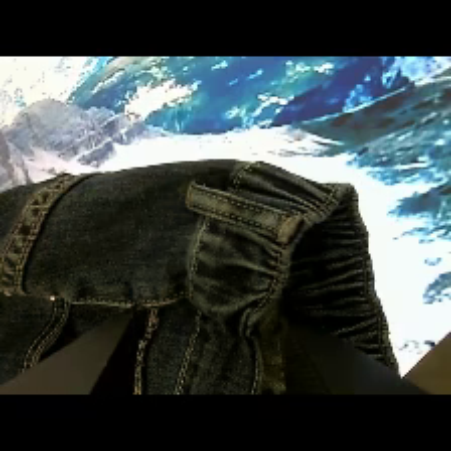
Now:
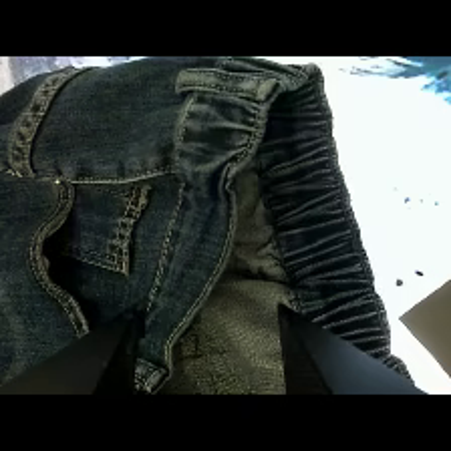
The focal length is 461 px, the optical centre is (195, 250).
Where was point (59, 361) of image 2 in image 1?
on the gripper
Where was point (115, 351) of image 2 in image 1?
on the gripper
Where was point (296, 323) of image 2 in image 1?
on the gripper
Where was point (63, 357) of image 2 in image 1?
on the gripper
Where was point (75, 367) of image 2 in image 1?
on the gripper
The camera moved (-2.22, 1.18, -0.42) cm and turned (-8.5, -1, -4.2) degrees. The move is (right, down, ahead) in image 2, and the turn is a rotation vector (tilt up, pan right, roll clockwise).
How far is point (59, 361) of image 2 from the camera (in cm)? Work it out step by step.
Same point in image 1: it moves with the camera, so can't triangulate
Estimated depth ≈ 13.7 cm
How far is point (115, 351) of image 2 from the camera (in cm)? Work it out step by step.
Same point in image 1: it moves with the camera, so can't triangulate
Estimated depth ≈ 15.2 cm
